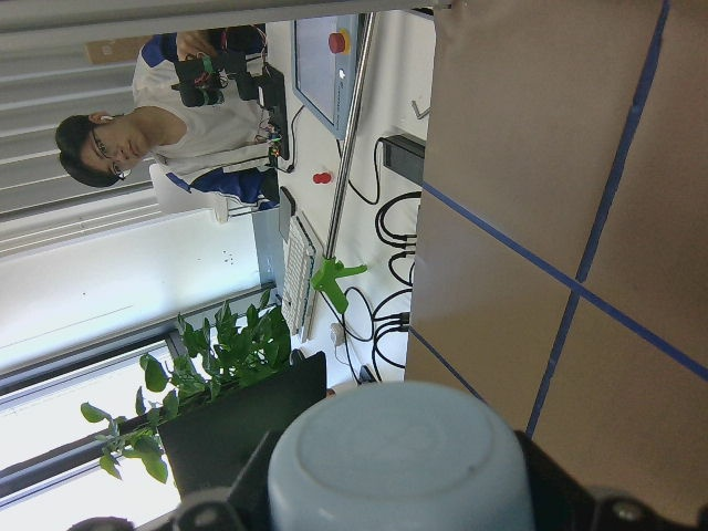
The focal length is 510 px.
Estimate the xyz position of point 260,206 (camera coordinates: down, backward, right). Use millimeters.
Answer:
(-198, -1716, -319)

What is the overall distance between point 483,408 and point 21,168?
11.443ft

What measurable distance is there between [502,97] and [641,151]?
14.5 cm

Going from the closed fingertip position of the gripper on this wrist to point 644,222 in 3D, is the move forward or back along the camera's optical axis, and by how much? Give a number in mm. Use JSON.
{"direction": "forward", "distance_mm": 239}

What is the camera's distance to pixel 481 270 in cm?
58.8

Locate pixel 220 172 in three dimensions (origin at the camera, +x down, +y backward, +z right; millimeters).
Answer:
(-287, -1580, -416)

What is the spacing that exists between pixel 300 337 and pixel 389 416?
1.378 meters

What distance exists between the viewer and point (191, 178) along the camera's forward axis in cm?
156.6

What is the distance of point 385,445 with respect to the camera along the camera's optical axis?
0.115m

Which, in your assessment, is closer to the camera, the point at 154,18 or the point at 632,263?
the point at 154,18

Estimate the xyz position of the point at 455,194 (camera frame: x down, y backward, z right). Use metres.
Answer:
(-0.082, -0.589, 0.113)

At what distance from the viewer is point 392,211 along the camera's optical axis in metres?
0.848

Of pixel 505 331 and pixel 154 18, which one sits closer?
pixel 154 18

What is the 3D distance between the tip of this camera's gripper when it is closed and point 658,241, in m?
0.329

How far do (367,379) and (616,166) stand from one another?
0.845 meters

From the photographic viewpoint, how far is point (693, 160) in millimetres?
354

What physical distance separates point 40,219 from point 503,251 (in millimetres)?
3303

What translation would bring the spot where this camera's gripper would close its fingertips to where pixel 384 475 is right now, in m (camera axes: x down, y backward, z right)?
(-0.014, 0.054, -0.006)

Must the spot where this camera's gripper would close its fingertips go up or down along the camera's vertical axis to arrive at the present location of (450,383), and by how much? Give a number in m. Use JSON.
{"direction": "down", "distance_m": 0.108}

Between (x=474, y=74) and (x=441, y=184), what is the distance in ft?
0.443

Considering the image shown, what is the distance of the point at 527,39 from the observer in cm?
44.2

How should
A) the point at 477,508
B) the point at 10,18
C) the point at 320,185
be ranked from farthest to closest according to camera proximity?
the point at 320,185 → the point at 10,18 → the point at 477,508

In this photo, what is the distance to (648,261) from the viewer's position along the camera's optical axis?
40.5 centimetres

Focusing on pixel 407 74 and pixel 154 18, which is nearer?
pixel 154 18

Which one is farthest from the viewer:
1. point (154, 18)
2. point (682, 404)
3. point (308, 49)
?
point (308, 49)

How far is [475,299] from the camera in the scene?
2.025ft

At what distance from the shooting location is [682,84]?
34.5 centimetres
